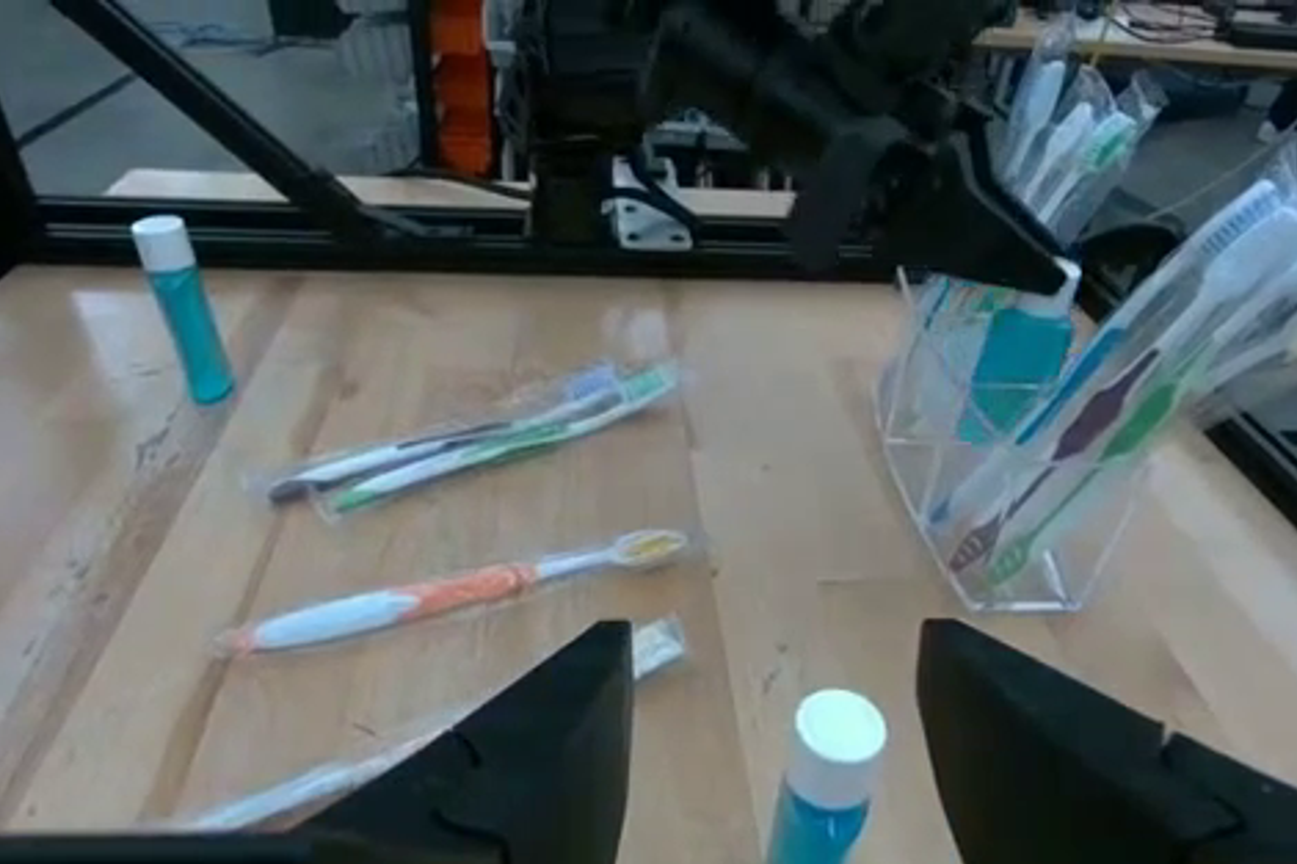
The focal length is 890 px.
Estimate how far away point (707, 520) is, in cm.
41.6
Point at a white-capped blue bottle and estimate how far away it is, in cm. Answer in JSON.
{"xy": [840, 727], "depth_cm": 21.6}
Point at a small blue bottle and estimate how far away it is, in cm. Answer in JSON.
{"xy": [161, 233], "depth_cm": 41.5}
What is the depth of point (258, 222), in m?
0.60
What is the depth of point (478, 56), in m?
2.30
